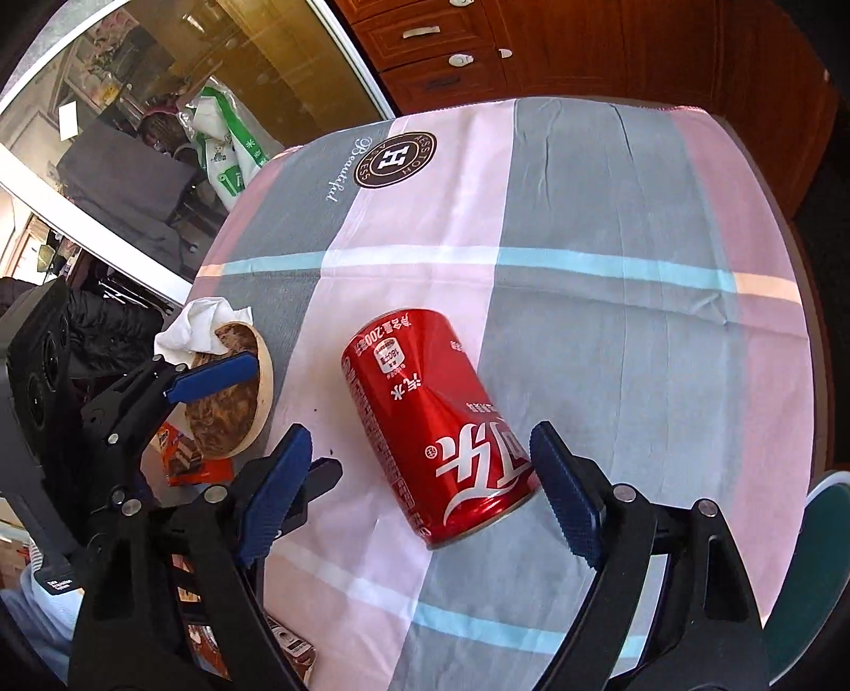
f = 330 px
If a fog effect that thickens with distance were added to this image, which of the red Coca-Cola can @ (439, 426) or the red snack wrapper @ (192, 465) would stay more clearly visible? Return JSON. Answer: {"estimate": "the red Coca-Cola can"}
Scanning the image from right to left, is the red snack wrapper @ (192, 465) passed before the red Coca-Cola can @ (439, 426)? Return JSON. Answer: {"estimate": "no"}
Measuring each object's horizontal distance from the right edge of the image, which is farther, the red Coca-Cola can @ (439, 426) or the red snack wrapper @ (192, 465)? Return JSON. Answer: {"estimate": "the red snack wrapper"}
